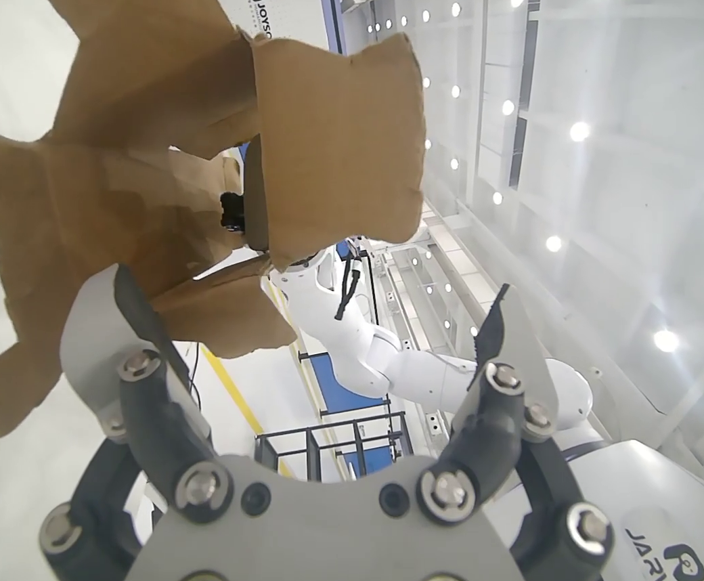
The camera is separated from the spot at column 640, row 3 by 303.3 centimeters.
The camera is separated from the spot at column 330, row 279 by 34.0 centimeters.
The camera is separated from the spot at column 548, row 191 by 487.1 centimeters.
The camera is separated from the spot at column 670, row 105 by 317.0 centimeters.
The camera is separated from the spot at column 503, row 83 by 497.2 centimeters.
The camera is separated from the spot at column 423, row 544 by 5.4 centimeters.
